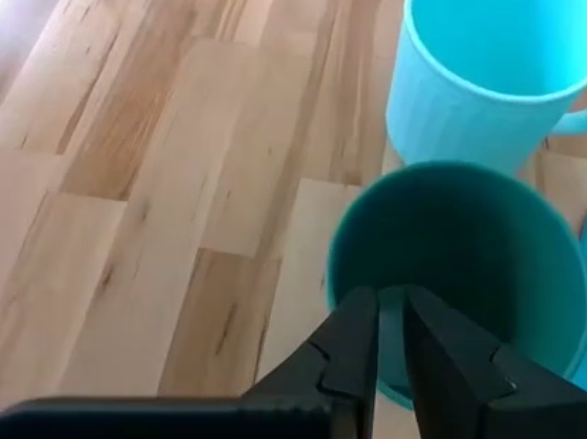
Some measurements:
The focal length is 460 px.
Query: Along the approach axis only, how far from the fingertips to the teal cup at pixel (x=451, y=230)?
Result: 52 millimeters
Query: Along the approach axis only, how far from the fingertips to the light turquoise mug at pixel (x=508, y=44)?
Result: 146 millimeters
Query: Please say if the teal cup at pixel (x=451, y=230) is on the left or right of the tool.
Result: right
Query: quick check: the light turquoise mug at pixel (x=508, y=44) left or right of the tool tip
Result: right
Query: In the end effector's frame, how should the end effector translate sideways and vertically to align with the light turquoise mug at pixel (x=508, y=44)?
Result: 65 millimeters right, 64 millimeters up
